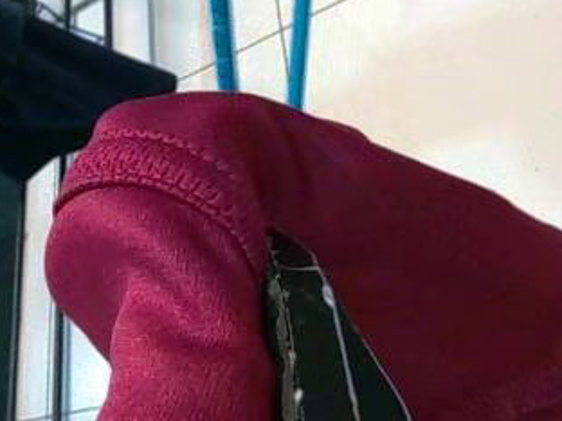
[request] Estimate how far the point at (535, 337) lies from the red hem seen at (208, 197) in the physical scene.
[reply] 7.4 centimeters.
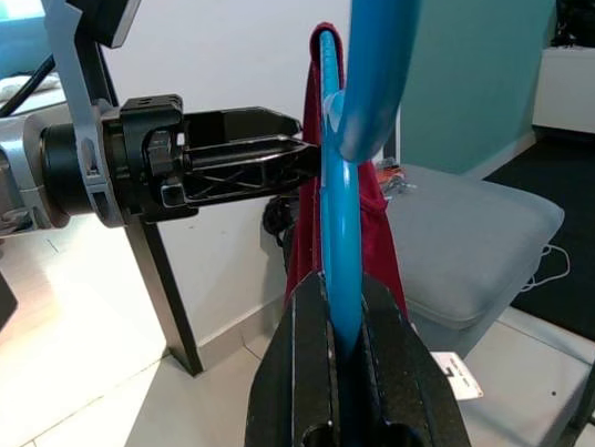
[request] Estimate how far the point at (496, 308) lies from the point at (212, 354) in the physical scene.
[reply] 71.7 centimeters.
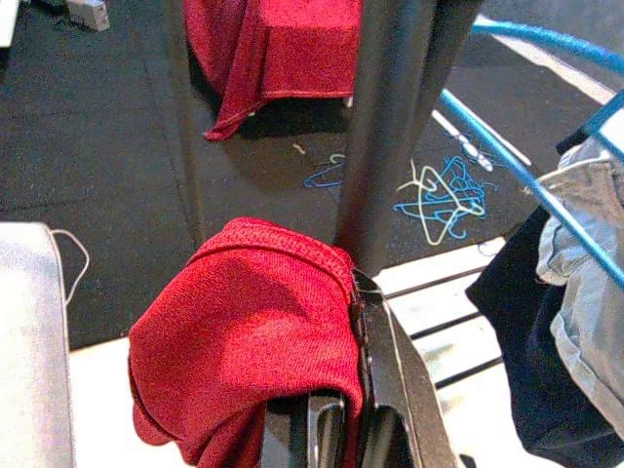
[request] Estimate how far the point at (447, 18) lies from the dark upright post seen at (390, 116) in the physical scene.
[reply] 2.5 centimeters.
